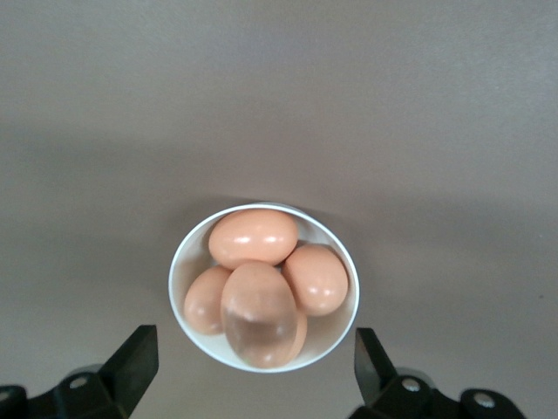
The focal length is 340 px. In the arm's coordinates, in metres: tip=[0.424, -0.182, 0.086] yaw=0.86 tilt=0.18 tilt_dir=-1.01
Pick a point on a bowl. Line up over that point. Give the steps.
Bowl: pixel (328, 329)
Spot straight below the gripper: (263, 308)
Error right in the picture: about 0.040 m
Error up in the picture: about -0.037 m
Picture right, in the arm's axes = (cos(yaw), sin(yaw)) = (cos(0.86), sin(0.86)) = (0.652, 0.758)
Picture up, in the arm's axes = (-sin(yaw), cos(yaw)) = (-0.758, 0.652)
Move = error right * picture right + error up * picture up = 0.040 * (0.652, 0.758) + (-0.037) * (-0.758, 0.652) = (0.054, 0.006) m
New position = tip + move = (0.424, -0.182) + (0.054, 0.006) = (0.478, -0.176) m
Distance to move = sqrt(0.054^2 + 0.006^2) = 0.054 m
Already lined up (within 0.02 m)? 0.054 >= 0.02, so no
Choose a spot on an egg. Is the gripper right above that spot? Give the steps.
Egg: pixel (262, 235)
Spot straight below the gripper: (263, 308)
Error right in the picture: about -0.003 m
Error up in the picture: about 0.031 m
Picture right, in the arm's axes = (cos(yaw), sin(yaw)) = (cos(0.86), sin(0.86)) = (0.652, 0.758)
Picture up, in the arm's axes = (-sin(yaw), cos(yaw)) = (-0.758, 0.652)
Move = error right * picture right + error up * picture up = -0.003 * (0.652, 0.758) + 0.031 * (-0.758, 0.652) = (-0.025, 0.018) m
New position = tip + move = (0.424, -0.182) + (-0.025, 0.018) = (0.399, -0.164) m
Distance to move = sqrt((-0.025)^2 + 0.018^2) = 0.031 m
Lined up (within 0.02 m)? 0.031 >= 0.02, so no
